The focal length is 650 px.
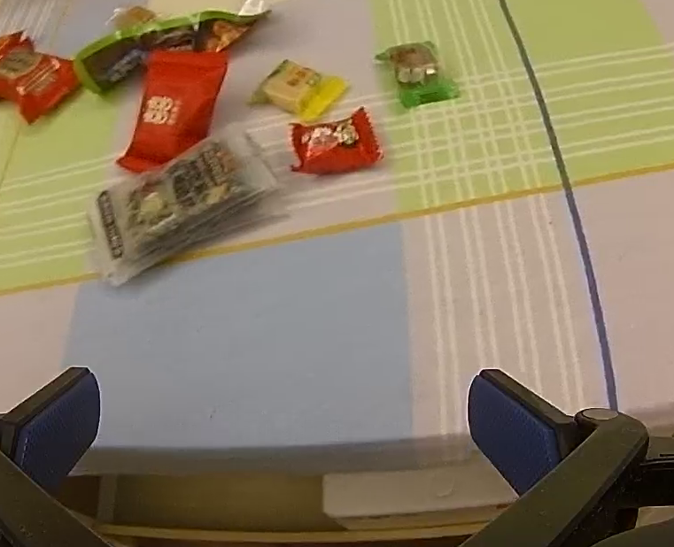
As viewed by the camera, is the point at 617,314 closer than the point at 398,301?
Yes

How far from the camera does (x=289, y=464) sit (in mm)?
246

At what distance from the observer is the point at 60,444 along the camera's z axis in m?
0.108

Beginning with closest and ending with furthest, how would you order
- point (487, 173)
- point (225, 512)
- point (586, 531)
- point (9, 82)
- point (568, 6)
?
point (586, 531) < point (487, 173) < point (568, 6) < point (9, 82) < point (225, 512)

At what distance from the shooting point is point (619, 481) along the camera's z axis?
0.079 m

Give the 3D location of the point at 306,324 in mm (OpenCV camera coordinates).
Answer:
(-12, 20, 262)

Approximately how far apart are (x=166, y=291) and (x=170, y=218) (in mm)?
33

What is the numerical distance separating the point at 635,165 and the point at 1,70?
0.355 m

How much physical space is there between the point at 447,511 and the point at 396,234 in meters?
0.482

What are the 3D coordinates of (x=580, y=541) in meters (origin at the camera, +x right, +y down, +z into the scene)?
(0.029, 0.032, 0.071)

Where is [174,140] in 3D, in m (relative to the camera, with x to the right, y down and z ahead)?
(-0.077, -0.063, 0.304)

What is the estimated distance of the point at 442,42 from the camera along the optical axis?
0.329m

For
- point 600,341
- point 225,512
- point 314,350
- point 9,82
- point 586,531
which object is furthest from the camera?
point 225,512

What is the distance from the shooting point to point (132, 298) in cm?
28.5

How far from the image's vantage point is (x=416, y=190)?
28.5 centimetres

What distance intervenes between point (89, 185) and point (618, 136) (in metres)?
0.262

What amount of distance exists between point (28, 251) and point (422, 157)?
20.0cm

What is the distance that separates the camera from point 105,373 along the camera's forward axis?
26.7 centimetres

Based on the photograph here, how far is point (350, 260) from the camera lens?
273 millimetres

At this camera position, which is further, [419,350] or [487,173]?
[487,173]

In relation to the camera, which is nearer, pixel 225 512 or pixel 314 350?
pixel 314 350

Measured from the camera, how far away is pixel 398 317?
0.256 meters

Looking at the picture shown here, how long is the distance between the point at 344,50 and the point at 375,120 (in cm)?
5.8
